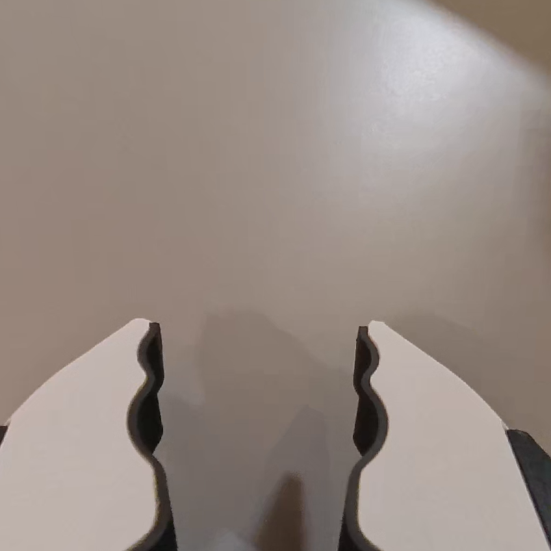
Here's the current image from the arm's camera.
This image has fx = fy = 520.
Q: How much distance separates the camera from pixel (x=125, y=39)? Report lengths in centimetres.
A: Approximately 22.4 cm
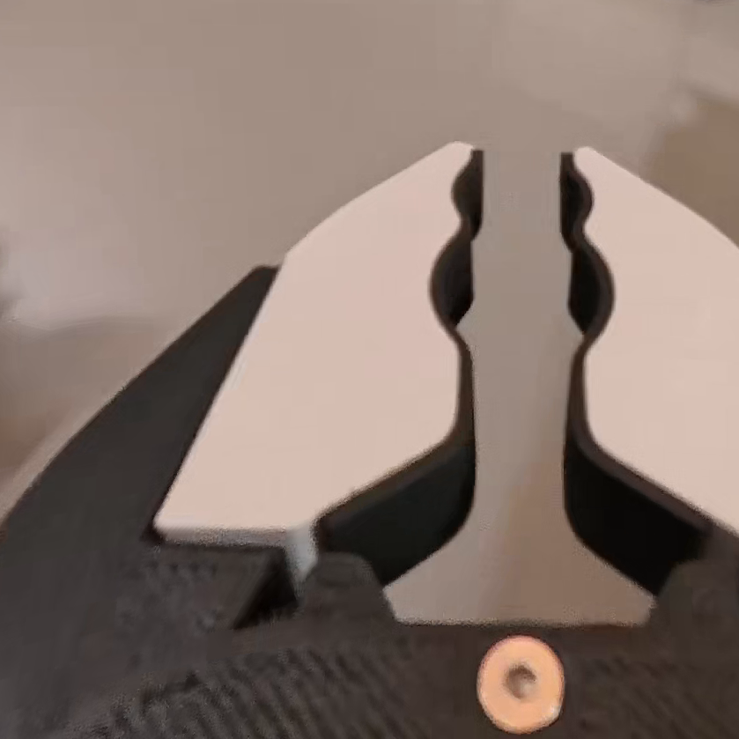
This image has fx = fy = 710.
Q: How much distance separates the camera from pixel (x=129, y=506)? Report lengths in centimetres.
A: Approximately 7.7 cm
